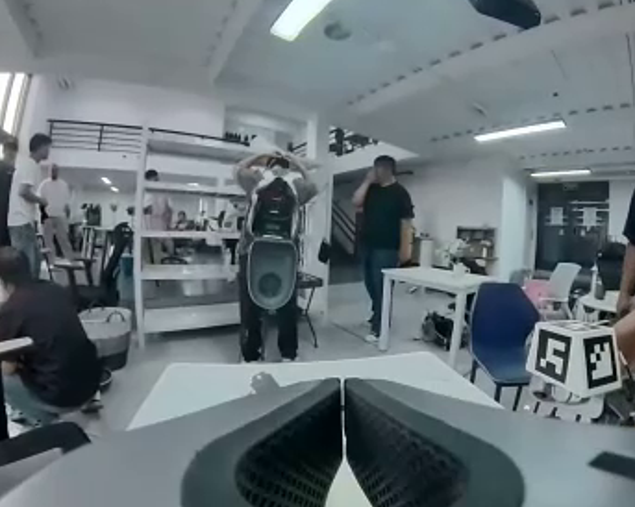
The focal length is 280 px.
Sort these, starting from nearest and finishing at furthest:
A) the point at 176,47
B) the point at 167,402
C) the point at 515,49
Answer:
the point at 167,402
the point at 515,49
the point at 176,47

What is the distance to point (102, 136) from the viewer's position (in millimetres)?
6418

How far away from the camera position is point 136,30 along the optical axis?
196.0 cm

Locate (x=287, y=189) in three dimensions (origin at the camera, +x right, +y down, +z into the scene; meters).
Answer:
(-0.196, -0.415, 1.795)

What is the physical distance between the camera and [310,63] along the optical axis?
2682 mm

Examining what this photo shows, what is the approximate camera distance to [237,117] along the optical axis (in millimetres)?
7563

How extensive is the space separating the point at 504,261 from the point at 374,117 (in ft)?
12.150

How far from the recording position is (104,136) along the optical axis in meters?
6.452

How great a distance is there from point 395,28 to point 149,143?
7.913ft

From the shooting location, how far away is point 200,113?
7.067 meters

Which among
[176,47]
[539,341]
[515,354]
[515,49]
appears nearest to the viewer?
[539,341]

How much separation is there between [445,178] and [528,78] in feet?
9.725

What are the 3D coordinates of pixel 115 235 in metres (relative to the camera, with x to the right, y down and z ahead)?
(-1.837, -0.147, 2.280)

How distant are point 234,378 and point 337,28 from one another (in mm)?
2131

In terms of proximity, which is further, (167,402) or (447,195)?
(447,195)

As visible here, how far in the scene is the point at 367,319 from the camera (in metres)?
3.423

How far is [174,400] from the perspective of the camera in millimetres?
493

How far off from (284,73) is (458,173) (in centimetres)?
386.3

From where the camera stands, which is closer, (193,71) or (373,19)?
(373,19)

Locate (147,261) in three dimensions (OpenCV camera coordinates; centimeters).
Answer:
(-216.9, 11.6, 331.9)

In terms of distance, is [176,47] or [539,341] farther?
[176,47]

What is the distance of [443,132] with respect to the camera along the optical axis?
420.6 cm

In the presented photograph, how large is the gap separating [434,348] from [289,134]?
7.528 meters
